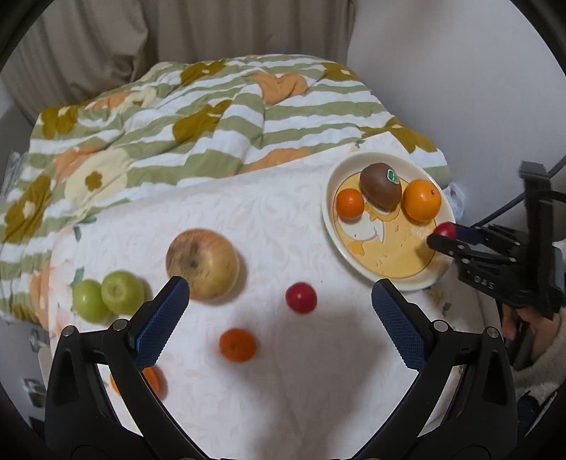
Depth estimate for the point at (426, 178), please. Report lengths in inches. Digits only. 10.8
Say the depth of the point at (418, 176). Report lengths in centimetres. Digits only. 28.0
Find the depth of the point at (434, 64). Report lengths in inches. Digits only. 20.2
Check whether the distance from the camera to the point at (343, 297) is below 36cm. Yes.
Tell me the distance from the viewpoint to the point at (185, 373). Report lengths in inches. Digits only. 6.7
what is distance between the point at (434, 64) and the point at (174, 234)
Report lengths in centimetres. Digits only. 96.5
